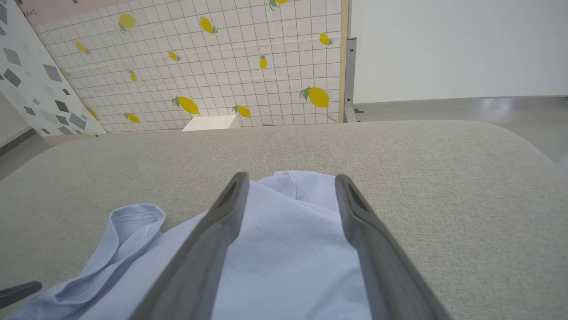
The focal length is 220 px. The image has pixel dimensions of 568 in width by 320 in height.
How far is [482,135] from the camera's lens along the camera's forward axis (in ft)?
1.158

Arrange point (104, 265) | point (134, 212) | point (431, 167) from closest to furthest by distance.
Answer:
point (104, 265) < point (134, 212) < point (431, 167)

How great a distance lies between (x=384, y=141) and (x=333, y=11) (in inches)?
22.27

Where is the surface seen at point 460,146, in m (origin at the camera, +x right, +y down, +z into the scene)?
(0.275, -0.020, 0.332)

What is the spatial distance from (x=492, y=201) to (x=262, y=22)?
2.600 feet

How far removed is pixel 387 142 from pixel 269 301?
297 millimetres

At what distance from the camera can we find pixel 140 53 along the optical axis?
2.859 ft

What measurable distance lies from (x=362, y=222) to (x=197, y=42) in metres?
0.945

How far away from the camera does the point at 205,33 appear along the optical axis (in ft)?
2.610

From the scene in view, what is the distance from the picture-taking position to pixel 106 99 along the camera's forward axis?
3.421ft

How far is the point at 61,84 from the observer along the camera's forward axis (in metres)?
1.016

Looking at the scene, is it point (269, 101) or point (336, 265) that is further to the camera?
point (269, 101)

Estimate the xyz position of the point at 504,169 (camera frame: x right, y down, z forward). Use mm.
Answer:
(303, 14, 289)

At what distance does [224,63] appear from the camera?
85.8cm

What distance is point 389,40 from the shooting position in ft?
2.904

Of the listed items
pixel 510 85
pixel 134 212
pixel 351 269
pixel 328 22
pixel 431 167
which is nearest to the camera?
pixel 351 269

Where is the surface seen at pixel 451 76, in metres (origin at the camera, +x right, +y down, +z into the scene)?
(0.738, -0.360, 0.936)

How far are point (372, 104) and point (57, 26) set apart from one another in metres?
1.417

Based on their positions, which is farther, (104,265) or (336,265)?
(104,265)

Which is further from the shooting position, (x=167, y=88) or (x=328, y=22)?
(x=167, y=88)

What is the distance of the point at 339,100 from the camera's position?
2.924 ft

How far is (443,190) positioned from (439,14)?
88.6 centimetres

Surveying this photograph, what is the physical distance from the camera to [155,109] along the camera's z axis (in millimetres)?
1046
